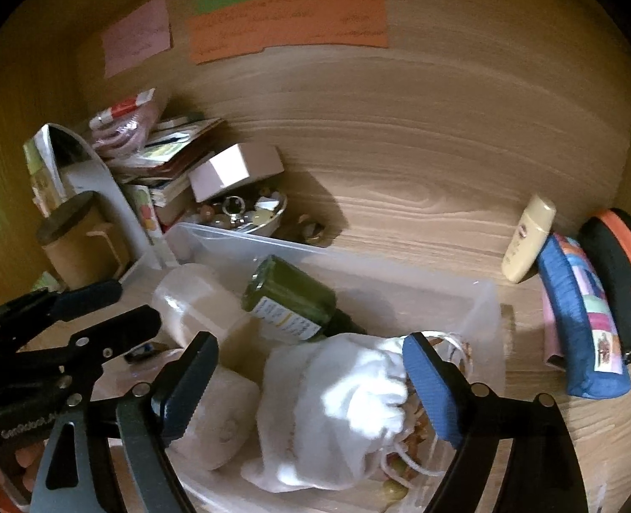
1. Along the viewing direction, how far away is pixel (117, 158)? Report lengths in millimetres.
197mm
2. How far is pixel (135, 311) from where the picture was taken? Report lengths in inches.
4.3in
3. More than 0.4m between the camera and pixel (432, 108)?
no
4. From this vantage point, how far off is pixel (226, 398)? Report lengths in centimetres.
11.9cm
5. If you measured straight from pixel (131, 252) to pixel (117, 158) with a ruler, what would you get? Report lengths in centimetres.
11.5cm
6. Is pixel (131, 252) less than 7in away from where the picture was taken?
no
